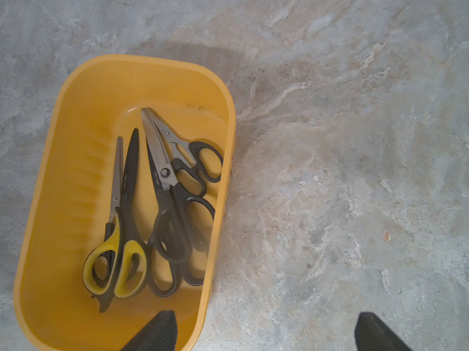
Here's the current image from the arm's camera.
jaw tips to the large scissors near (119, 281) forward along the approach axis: 0.114 meters
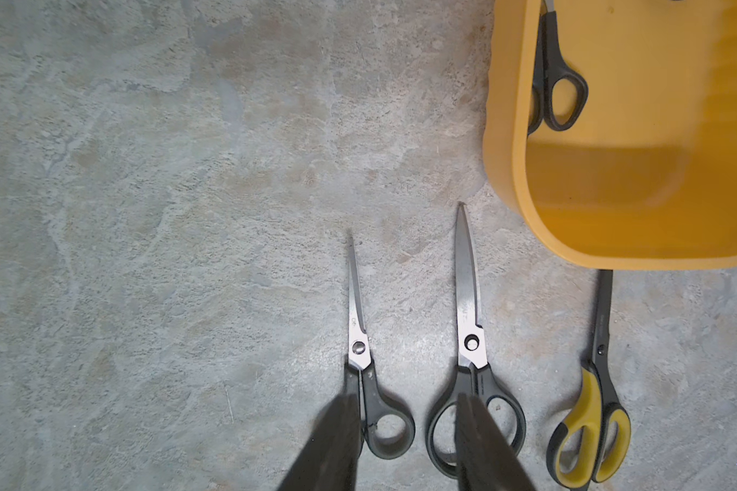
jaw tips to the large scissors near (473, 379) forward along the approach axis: 0.094 meters
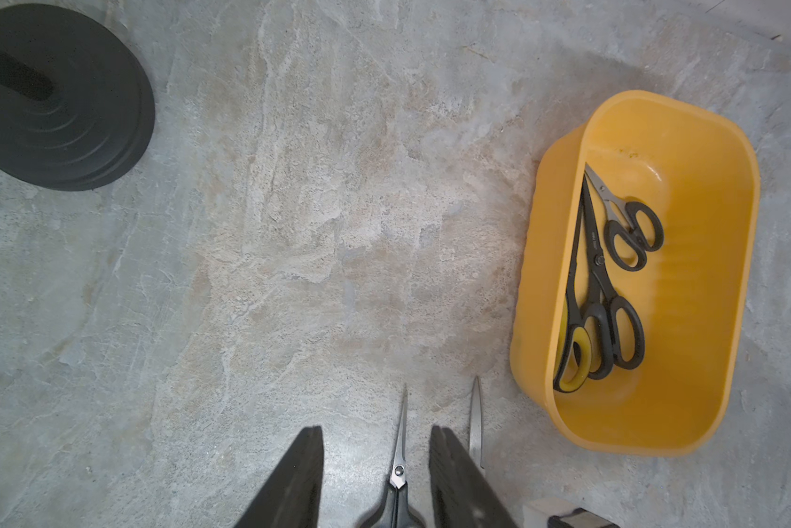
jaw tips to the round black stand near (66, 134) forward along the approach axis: 0.149 meters
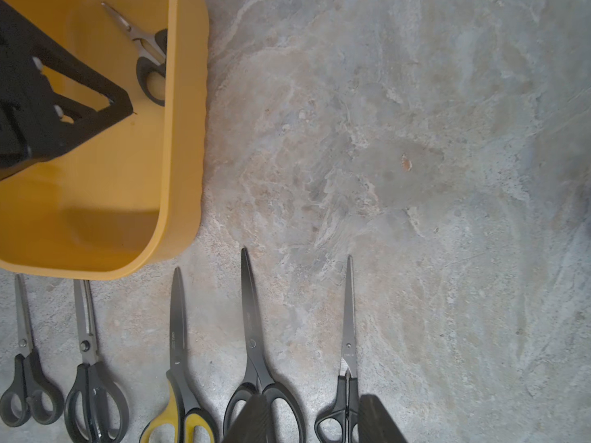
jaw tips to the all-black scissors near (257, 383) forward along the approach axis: 0.101 meters
